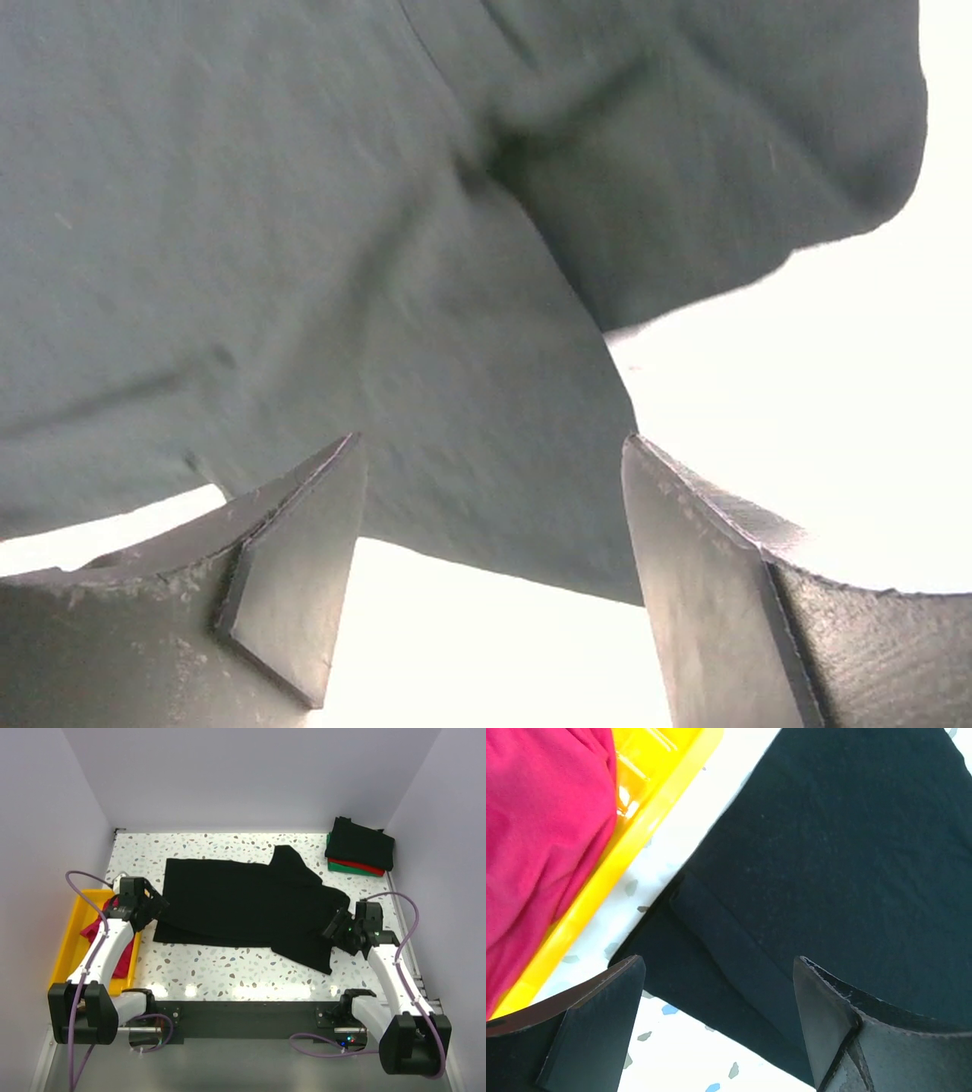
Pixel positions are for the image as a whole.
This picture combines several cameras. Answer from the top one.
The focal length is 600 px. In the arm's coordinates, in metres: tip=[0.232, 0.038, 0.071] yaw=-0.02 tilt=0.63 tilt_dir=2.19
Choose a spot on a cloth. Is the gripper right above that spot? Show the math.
Cloth: at (304, 228)
Spot straight below the gripper: (568, 360)
Offset right in the image ≈ -0.103 m
Offset up in the image ≈ 0.039 m
Image right, in the arm's axes = (cos(yaw), sin(yaw)) = (cos(-0.02), sin(-0.02)) = (1.000, -0.020)
Image up, in the arm's axes = (-sin(yaw), cos(yaw)) = (0.020, 1.000)
Move = offset right × image right + offset up × image up = -0.103 × (1.000, -0.020) + 0.039 × (0.020, 1.000) = (-0.102, 0.041) m
Target = tip + move = (0.232, 0.038) + (-0.102, 0.041) = (0.130, 0.079) m
Distance to move = √((-0.102)² + 0.041²) = 0.110 m
Lined up (within 0.02 m)? 0.110 ≥ 0.02, so no
